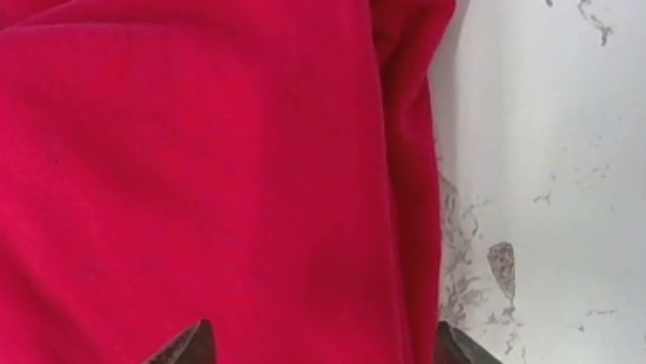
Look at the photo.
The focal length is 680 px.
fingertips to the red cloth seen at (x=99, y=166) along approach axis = 6.3cm
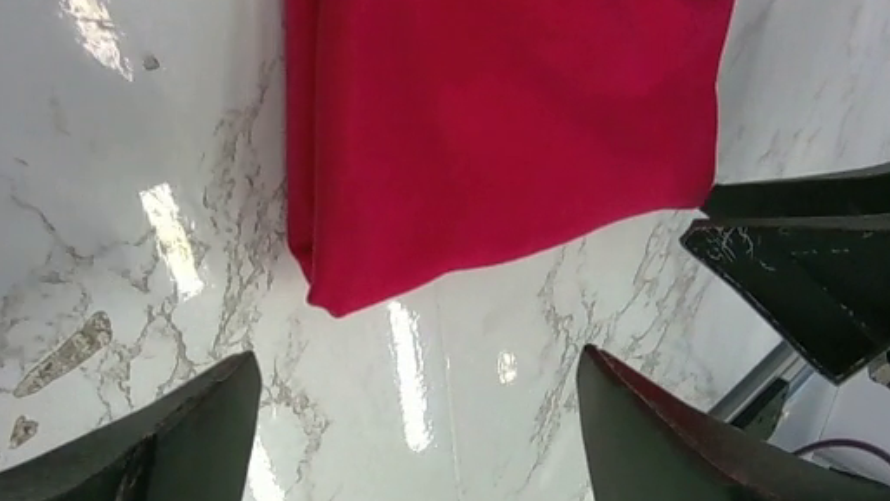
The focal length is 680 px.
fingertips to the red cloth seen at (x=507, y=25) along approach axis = 9.4cm
